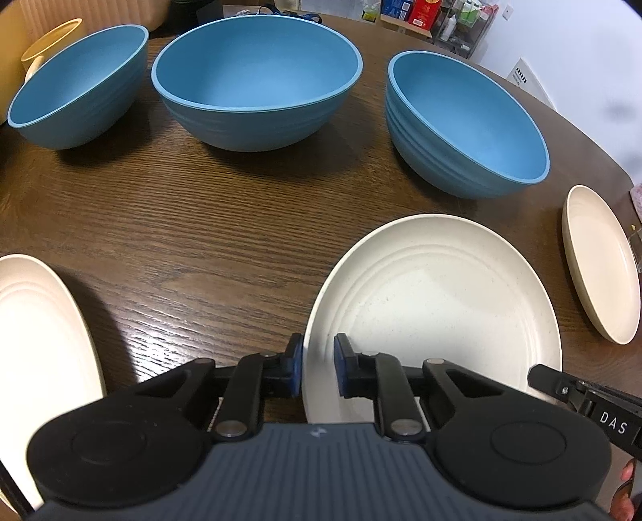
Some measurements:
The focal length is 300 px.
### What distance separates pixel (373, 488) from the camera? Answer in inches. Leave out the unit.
1.6

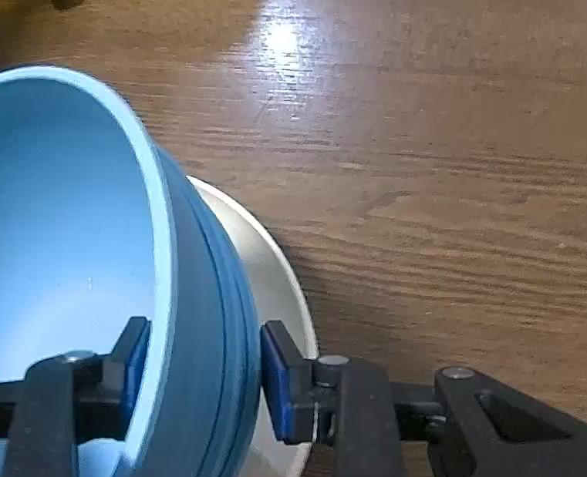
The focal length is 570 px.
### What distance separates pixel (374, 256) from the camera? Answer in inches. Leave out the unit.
11.0

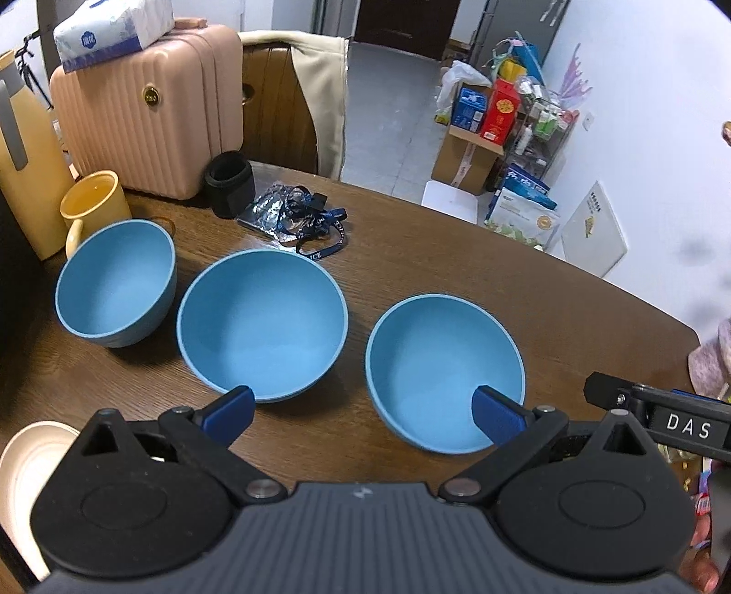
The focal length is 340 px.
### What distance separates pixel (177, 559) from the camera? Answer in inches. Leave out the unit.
1.4

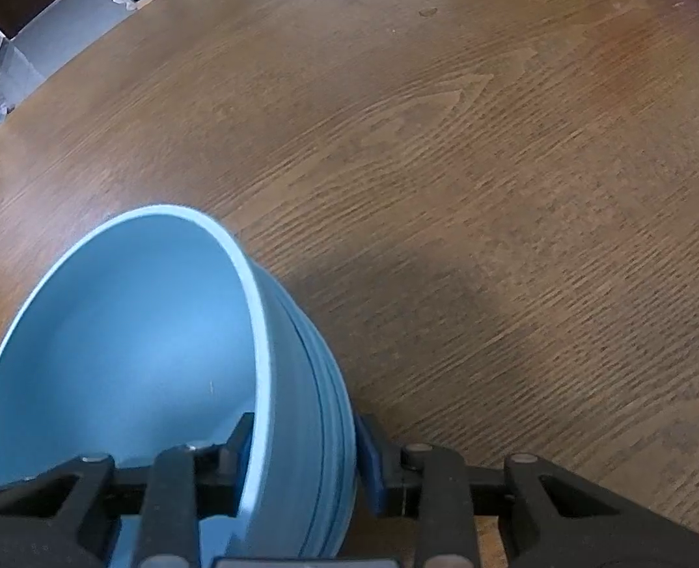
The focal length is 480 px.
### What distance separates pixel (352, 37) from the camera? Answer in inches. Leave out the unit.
13.5

